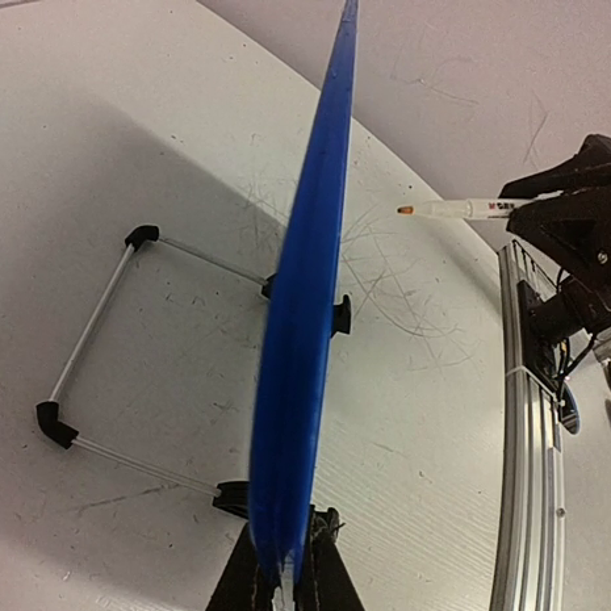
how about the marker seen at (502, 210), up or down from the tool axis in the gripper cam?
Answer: Up.
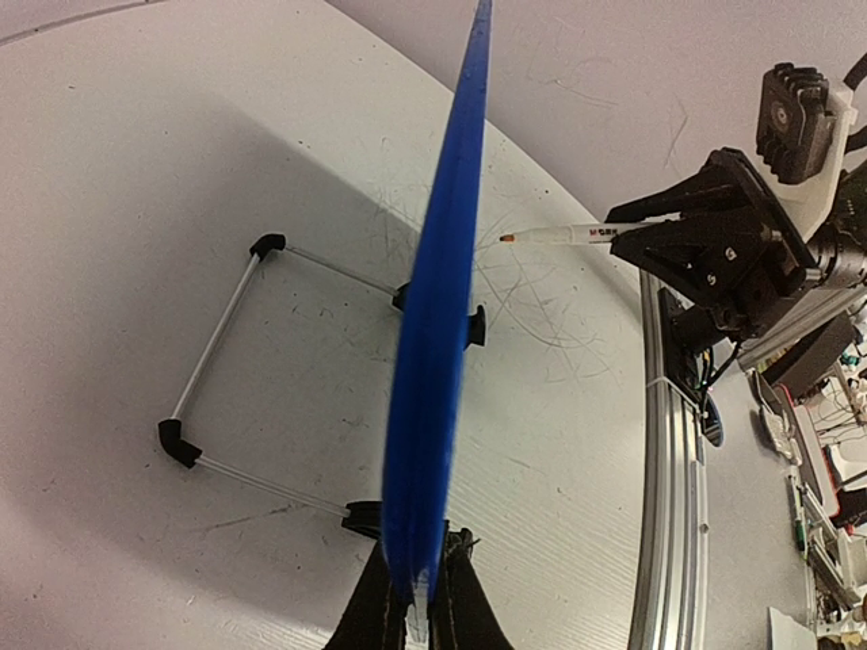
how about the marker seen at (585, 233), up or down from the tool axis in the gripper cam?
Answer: Up.
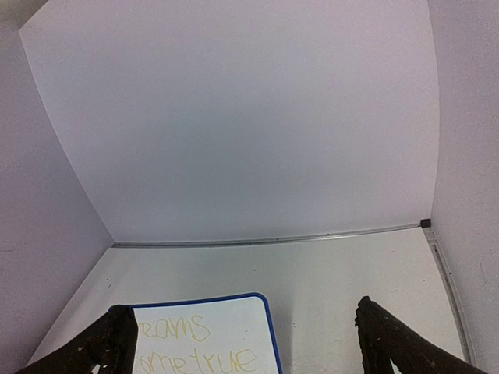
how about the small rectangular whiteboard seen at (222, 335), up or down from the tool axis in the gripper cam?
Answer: Down.
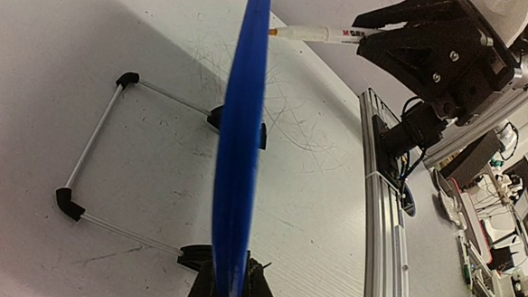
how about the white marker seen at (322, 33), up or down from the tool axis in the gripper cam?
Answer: Up.
